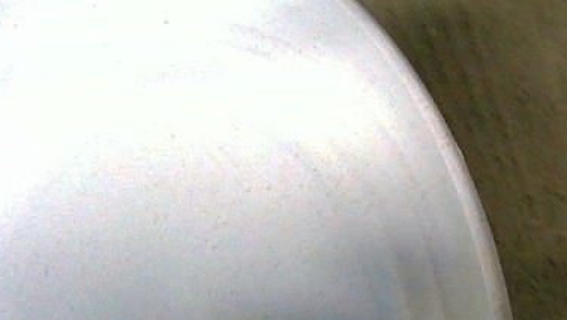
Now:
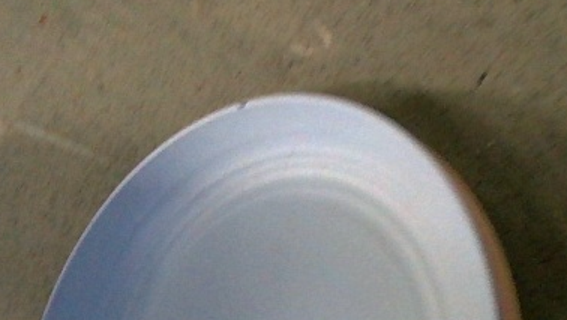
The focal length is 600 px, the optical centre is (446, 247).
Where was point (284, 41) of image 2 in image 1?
out of view
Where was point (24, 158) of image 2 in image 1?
out of view
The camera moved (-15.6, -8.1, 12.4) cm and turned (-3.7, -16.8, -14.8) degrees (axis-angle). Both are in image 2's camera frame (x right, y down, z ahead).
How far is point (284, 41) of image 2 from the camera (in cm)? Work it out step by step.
Match in image 1: out of view, so can't triangulate
Estimated depth ~ 31.6 cm
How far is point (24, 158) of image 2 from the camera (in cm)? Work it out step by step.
Match in image 1: out of view, so can't triangulate
Estimated depth ~ 39.3 cm
